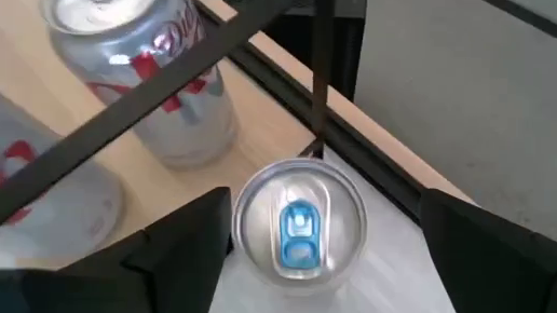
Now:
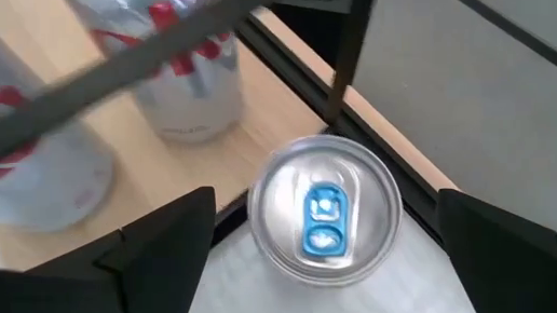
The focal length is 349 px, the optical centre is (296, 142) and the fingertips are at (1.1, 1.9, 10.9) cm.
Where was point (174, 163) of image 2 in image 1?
[177, 185]
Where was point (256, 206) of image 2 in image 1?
[239, 228]
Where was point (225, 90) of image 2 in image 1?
[215, 115]
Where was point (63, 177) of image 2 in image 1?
[76, 211]
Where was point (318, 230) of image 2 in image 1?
[295, 245]
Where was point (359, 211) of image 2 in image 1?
[330, 222]
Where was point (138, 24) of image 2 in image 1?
[126, 74]
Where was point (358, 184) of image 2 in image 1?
[329, 198]
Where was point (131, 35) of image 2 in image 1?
[121, 83]
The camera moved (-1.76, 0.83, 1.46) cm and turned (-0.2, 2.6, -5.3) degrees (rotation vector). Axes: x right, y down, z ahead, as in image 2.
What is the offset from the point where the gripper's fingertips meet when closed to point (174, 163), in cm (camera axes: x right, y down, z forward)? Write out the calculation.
Same point in image 1: (177, 185)
Lens distortion: small
With the camera's turn undone = (177, 185) rotated by (0.2, -2.6, 5.3) degrees = (156, 172)
Shift in x = 156 − 174 = -18 px
Pixels from centre = 156 − 296 = -140 px
Depth = (focal length × move right − pixels from centre × move ahead) / shift = (349 × (-1.76) − (-140) × 1.46) / (-18) = (-614.24 − (-204.4)) / (-18) = -409.84 / (-18) = 22.8 cm
Right of the camera = (x − centre x) × depth / focal length = (174 − 296) × 22.8 / 349 = -8.0 cm
Down from the camera = (y − centre y) × depth / focal length = (163 − 142) × 22.8 / 349 = 1.4 cm
Offset = (right, down, depth) − fingertips = (-8.0, 1.4, 22.8) − (1.1, 1.9, 10.9) = (-9.1, -0.5, 11.9) cm
Would the fingertips close on that exact spot? no
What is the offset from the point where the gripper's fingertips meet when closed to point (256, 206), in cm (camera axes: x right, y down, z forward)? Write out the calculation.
Same point in image 1: (239, 228)
Lens distortion: small
With the camera's turn undone = (239, 228) rotated by (0.2, -2.6, 5.3) degrees = (215, 221)
Shift in x = 215 − 256 = -41 px
Pixels from centre = 215 − 296 = -81 px
Depth = (focal length × move right − pixels from centre × move ahead) / shift = (349 × (-1.76) − (-81) × 1.46) / (-41) = (-614.24 − (-118.26)) / (-41) = -495.98 / (-41) = 12.1 cm
Right of the camera = (x − centre x) × depth / focal length = (256 − 296) × 12.1 / 349 = -1.4 cm
Down from the camera = (y − centre y) × depth / focal length = (206 − 142) × 12.1 / 349 = 2.2 cm
Offset = (right, down, depth) − fingertips = (-1.4, 2.2, 12.1) − (1.1, 1.9, 10.9) = (-2.5, 0.3, 1.2) cm
Would the fingertips close on that exact spot? maybe
